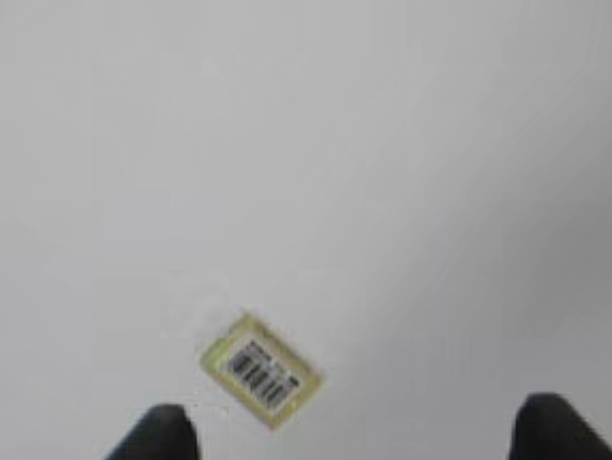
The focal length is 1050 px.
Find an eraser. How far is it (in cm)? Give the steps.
Position in the image: (259, 369)
Opposite edges: (220, 334), (300, 406)
Apparent size = √((300 − 220)² + (406 − 334)²) = 108 px
Physical size ≈ 3.3 cm
Depth = focal length × physical size / apparent size = 1050 × 3.3 / 108 = 32.1 cm
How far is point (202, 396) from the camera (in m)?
0.335
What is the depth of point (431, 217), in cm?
32.8
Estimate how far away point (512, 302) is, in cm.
33.4
